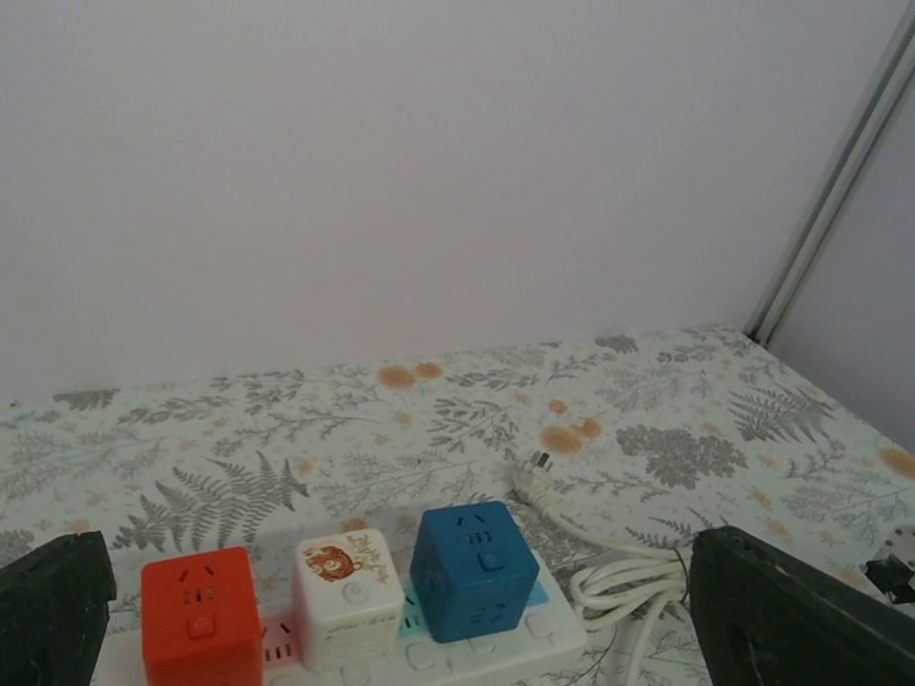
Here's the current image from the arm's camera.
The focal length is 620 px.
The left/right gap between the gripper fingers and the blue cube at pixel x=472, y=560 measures 4.8 centimeters to the right.
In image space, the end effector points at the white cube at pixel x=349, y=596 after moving down.
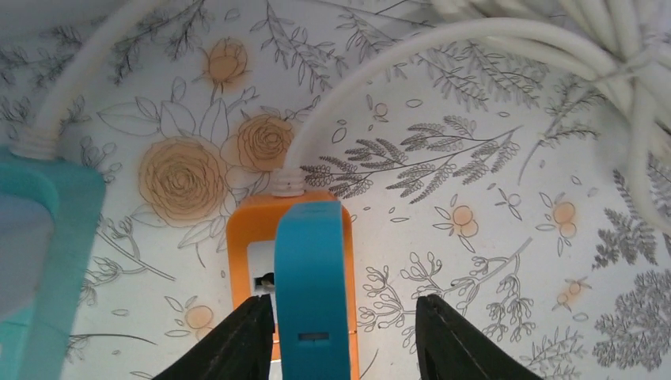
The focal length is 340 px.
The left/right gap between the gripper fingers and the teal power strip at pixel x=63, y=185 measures 10.3 centimeters to the left.
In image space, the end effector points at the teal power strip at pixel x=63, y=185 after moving up.
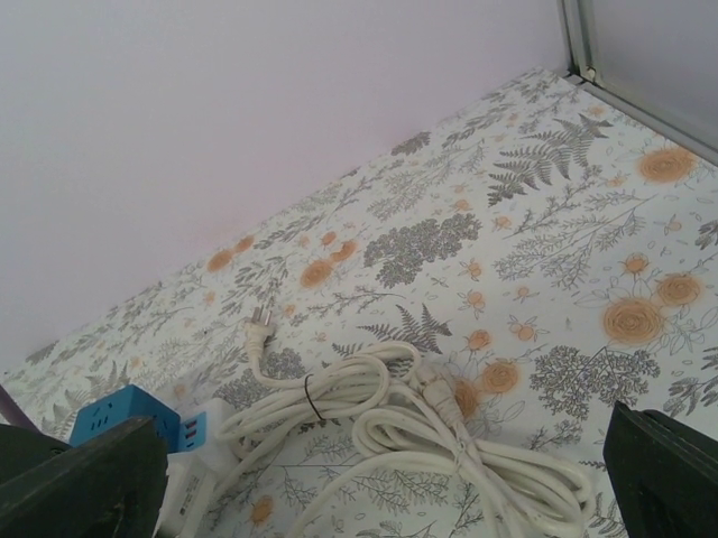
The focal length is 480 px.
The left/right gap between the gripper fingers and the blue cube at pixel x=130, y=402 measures 21.6 centimeters to the left.
